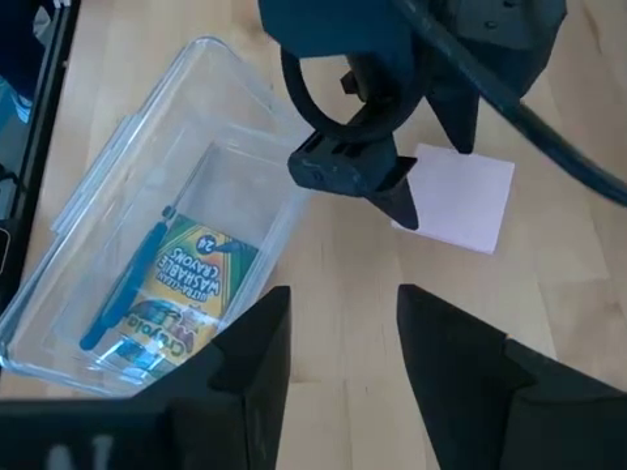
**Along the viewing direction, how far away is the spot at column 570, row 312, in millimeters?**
293 millimeters.

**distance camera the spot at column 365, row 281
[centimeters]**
32.3 centimeters.

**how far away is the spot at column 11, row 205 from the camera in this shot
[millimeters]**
396 millimeters.

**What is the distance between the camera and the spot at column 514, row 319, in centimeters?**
29.7 centimeters.

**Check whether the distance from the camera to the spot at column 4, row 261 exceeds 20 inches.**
No.

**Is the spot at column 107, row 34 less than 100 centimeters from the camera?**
Yes.

